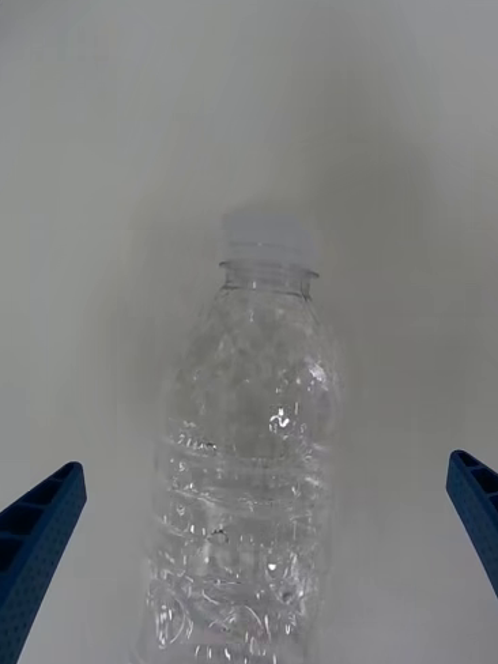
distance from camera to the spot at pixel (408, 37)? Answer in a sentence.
Along the camera's viewing axis, the spot at pixel (408, 37) is 20.2 cm out.
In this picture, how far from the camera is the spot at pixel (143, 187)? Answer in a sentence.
Measured from the camera, the spot at pixel (143, 187) is 22.5 cm away.
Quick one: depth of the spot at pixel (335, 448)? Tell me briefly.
The spot at pixel (335, 448) sits 20.4 cm from the camera.
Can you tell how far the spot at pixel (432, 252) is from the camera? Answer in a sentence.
Relative to the camera, the spot at pixel (432, 252) sits at a depth of 19.8 cm.
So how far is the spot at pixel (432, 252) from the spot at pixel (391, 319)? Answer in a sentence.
In the real scene, the spot at pixel (432, 252) and the spot at pixel (391, 319) are separated by 2.9 cm, point to point.
